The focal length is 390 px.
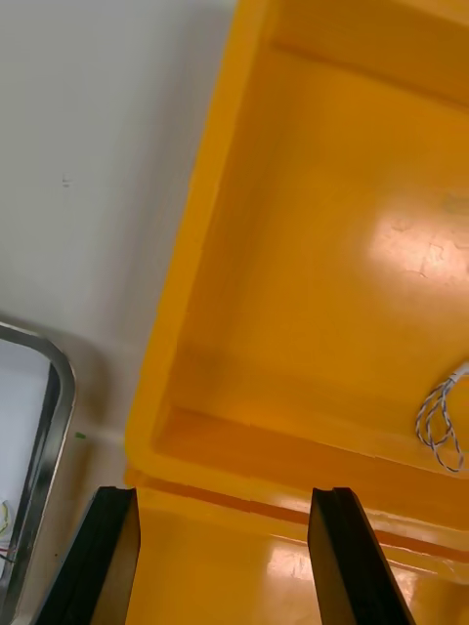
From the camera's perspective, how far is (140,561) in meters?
0.32

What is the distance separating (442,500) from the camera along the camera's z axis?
0.931 feet

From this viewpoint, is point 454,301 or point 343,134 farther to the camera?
point 454,301

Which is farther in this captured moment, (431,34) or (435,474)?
(435,474)

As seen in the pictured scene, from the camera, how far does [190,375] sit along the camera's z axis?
296mm

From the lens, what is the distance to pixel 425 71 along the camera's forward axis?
25.0cm

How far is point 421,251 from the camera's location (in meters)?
0.28

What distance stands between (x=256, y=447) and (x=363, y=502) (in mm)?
79

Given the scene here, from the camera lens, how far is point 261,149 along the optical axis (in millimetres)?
269

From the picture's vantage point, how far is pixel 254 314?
289 mm

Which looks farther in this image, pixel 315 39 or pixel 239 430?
pixel 239 430

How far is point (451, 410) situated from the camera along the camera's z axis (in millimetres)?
306

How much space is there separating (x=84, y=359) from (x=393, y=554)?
0.26m

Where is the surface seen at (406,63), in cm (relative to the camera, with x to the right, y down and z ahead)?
(11.8, -16.2, 24.8)

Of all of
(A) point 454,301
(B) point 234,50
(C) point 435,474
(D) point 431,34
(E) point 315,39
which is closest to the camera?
(B) point 234,50

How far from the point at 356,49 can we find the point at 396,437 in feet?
0.93

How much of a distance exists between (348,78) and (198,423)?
26.7cm

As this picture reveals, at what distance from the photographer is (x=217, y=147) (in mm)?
206

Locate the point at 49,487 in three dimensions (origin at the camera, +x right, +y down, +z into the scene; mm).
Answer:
(-129, 128, 278)

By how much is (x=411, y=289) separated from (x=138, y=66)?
0.821 feet

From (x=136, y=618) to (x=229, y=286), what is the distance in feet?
0.98

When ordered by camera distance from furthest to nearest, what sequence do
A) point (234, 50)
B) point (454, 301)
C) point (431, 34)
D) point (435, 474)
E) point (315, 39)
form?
1. point (435, 474)
2. point (454, 301)
3. point (315, 39)
4. point (431, 34)
5. point (234, 50)

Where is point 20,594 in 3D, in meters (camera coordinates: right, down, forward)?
(-0.159, 0.218, 0.295)
